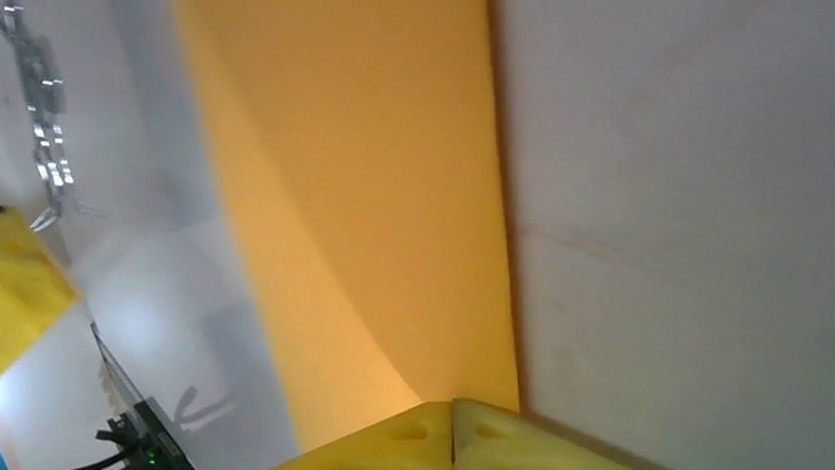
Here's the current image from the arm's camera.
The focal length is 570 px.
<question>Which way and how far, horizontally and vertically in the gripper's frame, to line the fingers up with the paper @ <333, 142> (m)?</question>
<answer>0.021 m left, 0.042 m up</answer>
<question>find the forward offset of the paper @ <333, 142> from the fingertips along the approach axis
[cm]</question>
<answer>2.4 cm</answer>
